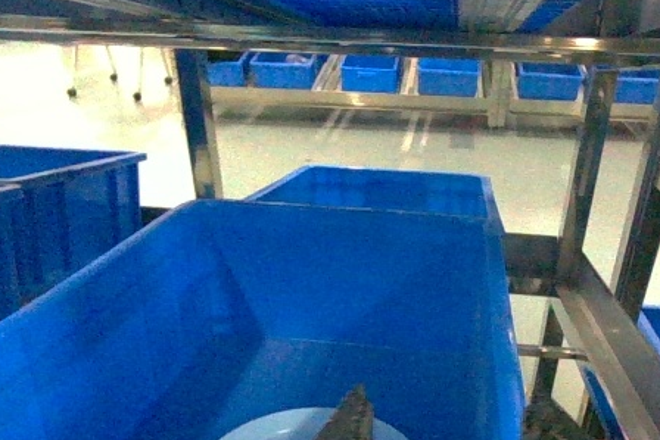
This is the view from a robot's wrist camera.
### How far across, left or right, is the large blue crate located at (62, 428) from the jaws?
25.0 centimetres left

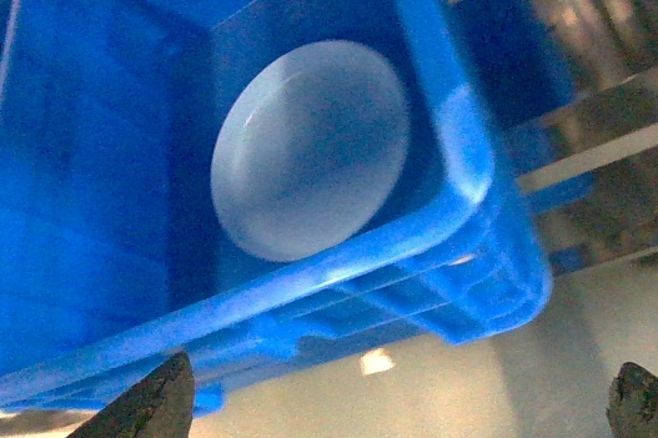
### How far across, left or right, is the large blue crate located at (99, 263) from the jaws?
21.5 centimetres left

